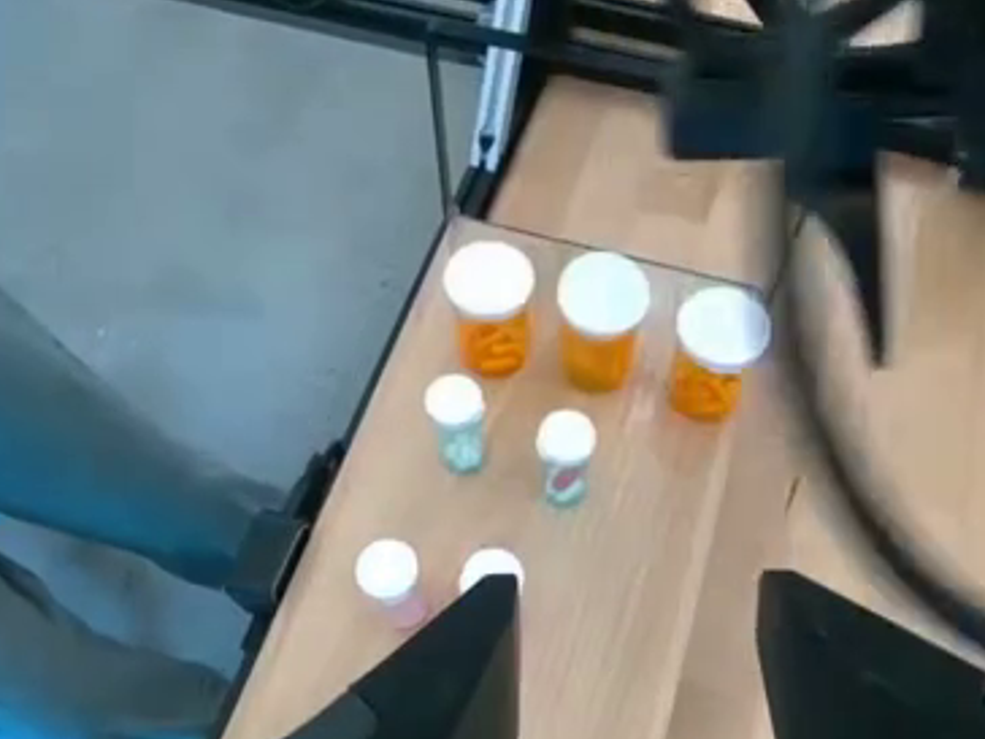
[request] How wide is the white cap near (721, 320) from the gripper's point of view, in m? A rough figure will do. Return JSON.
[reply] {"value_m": 0.05}
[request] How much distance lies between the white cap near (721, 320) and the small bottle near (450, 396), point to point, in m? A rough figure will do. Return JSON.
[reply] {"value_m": 0.14}
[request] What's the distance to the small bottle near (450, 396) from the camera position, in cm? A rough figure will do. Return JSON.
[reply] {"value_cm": 41}
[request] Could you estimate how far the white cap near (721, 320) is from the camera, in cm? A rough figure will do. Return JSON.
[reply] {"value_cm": 43}
